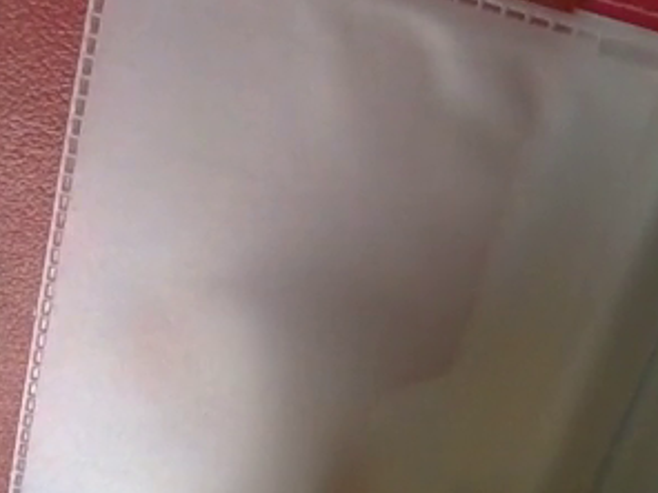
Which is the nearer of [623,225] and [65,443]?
[623,225]

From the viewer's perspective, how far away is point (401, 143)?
84 mm

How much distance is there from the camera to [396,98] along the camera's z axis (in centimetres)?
8.3

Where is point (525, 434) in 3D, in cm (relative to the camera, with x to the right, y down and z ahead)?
(2.0, 1.9, 8.8)

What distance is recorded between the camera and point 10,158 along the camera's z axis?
9.2cm

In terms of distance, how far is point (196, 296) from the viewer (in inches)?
3.67

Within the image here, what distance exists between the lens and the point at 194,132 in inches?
3.46

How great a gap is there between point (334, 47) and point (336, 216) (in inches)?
0.65

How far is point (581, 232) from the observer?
0.08 meters

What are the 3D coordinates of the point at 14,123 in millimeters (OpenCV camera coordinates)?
(-32, -13, 91)

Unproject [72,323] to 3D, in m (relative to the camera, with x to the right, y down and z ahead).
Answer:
(-0.028, 0.008, 0.097)

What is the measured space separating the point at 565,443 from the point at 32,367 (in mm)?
59

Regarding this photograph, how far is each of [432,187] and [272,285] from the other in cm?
2.0

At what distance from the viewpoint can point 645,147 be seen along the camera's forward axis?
78mm

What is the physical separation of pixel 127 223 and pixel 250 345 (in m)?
0.02

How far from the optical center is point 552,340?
0.09 m

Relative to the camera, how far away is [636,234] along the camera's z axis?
0.08m
